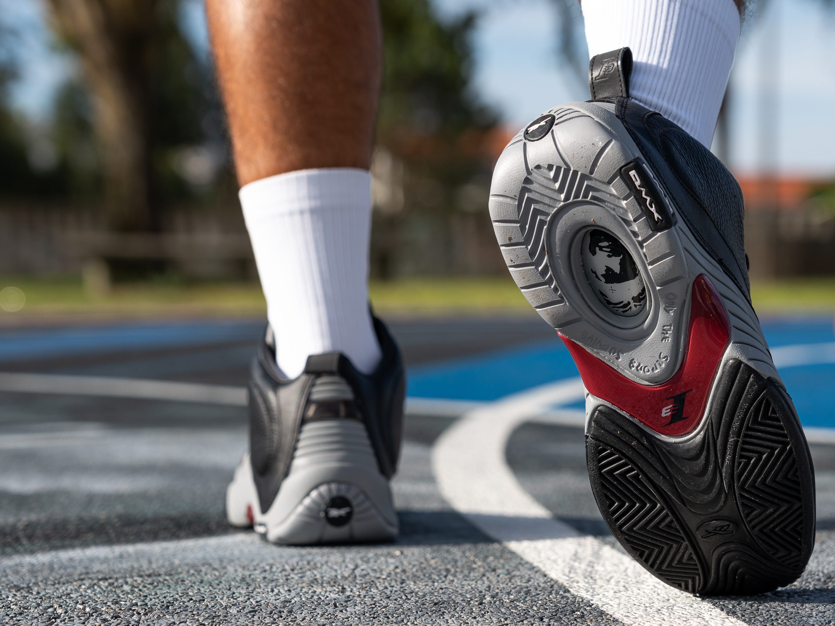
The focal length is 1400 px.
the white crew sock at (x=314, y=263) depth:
92.0 centimeters.
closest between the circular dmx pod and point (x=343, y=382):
The circular dmx pod.
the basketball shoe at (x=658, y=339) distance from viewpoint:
71.7 centimeters.
